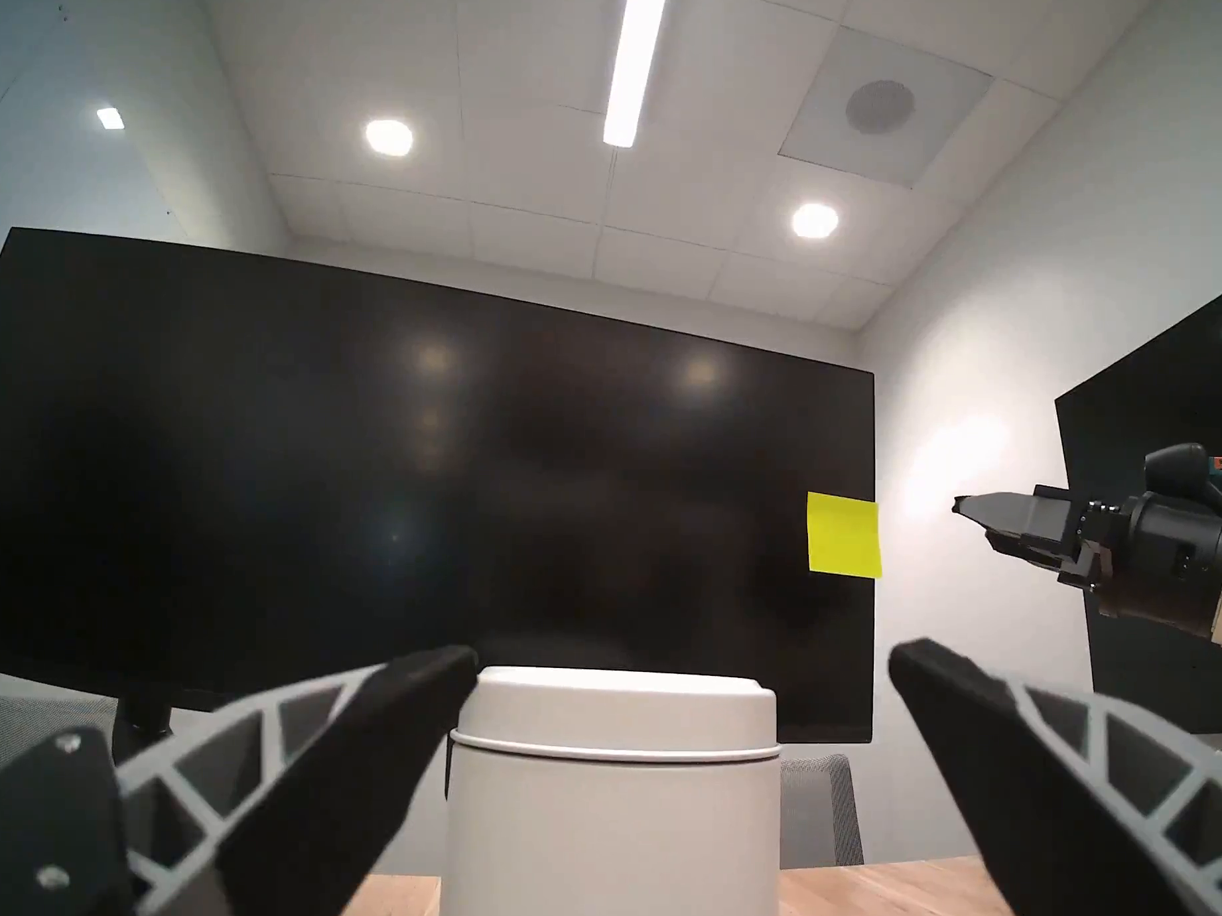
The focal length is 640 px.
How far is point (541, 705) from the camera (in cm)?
26.8
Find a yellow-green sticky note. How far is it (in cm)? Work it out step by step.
Position in the image: (841, 524)
Endpoints: (843, 497), (843, 574)
Size in the image = 574 - 497 = 77 px
Physical size ≈ 7.2 cm
Distance from the camera = focal length × physical size / size in the image = 640 × 7.2 / 77 = 59.8 cm
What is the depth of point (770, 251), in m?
3.024
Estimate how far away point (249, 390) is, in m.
0.467
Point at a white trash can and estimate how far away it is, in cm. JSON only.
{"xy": [611, 867], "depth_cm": 24.9}
